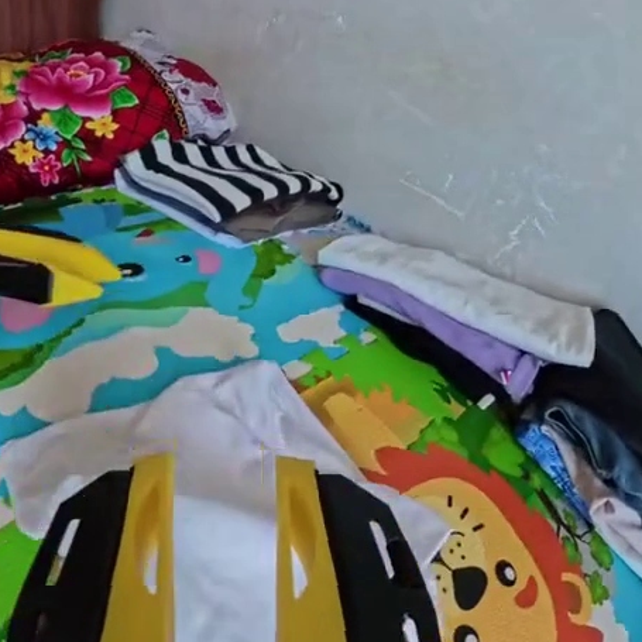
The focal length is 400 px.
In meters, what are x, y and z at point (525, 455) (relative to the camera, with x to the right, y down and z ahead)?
(0.337, 0.185, 0.585)

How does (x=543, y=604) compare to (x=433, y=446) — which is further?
(x=433, y=446)

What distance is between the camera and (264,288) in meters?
0.704

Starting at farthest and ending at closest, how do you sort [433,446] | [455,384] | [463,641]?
1. [455,384]
2. [433,446]
3. [463,641]

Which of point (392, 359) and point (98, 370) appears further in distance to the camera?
point (392, 359)

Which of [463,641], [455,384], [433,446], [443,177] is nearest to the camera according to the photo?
[463,641]

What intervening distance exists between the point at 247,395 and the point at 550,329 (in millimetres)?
488

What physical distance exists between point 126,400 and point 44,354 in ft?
0.468

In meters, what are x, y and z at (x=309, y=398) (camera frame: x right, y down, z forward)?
(-0.014, 0.099, 0.512)

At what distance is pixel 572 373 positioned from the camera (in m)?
0.554

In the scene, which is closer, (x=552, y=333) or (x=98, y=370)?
(x=98, y=370)

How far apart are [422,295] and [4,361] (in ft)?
2.046

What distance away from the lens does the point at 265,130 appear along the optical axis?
3.788 ft

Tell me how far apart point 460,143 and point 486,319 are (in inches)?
18.31

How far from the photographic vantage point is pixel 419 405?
579 mm

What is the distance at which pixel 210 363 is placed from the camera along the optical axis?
498 millimetres

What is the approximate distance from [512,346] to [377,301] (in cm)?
23.2

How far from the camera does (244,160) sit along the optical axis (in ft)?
3.291

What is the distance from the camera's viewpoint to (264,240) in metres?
0.850

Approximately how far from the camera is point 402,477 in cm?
45.1

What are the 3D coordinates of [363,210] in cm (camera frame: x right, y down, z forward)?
(11.5, -29.0, 107.2)

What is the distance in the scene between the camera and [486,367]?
60.6cm

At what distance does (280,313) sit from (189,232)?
0.301 meters
